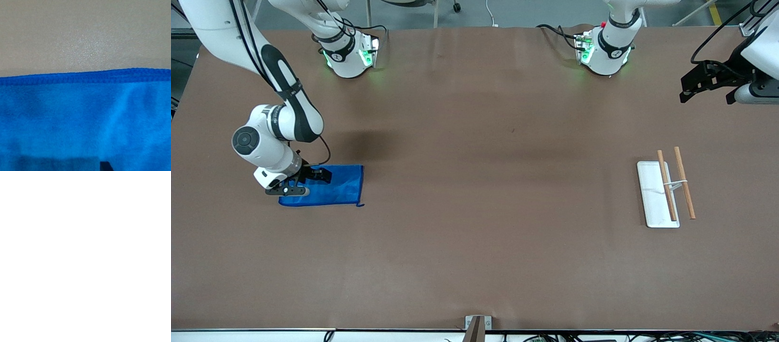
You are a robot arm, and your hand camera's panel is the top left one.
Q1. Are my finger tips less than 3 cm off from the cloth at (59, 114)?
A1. No

